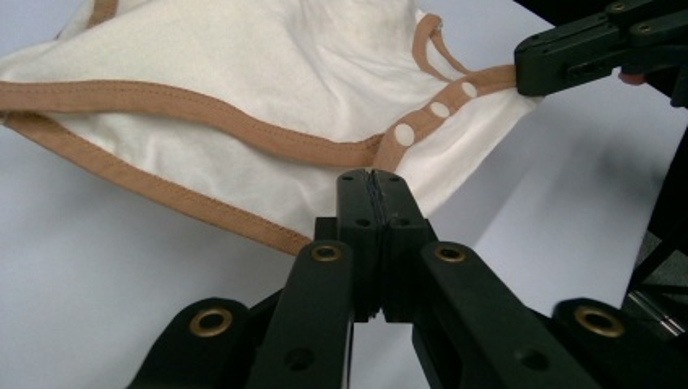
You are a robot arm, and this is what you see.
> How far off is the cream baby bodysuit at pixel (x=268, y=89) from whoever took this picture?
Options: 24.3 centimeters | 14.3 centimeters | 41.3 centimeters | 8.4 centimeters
14.3 centimeters
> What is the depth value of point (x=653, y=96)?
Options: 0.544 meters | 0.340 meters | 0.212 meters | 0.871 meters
0.340 meters
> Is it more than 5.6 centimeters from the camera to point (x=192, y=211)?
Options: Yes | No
Yes
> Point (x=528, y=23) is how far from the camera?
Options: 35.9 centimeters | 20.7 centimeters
35.9 centimeters
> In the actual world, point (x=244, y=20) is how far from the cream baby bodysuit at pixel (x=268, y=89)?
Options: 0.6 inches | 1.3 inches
1.3 inches
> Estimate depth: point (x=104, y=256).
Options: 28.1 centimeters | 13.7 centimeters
13.7 centimeters
